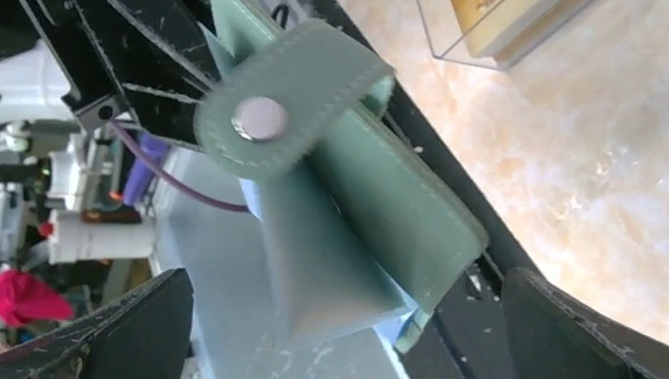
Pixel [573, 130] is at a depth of 14.3 inches.
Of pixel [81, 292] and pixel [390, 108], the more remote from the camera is pixel [81, 292].
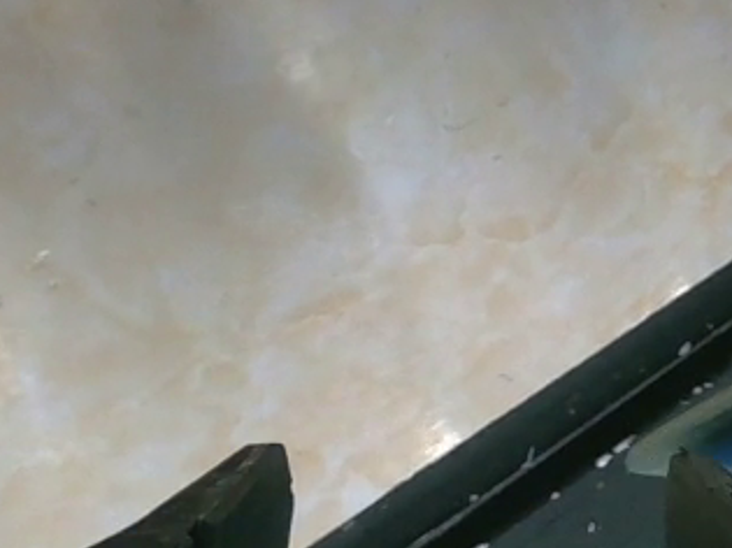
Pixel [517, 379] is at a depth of 12.4 inches.
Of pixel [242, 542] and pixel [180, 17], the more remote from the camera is pixel [180, 17].
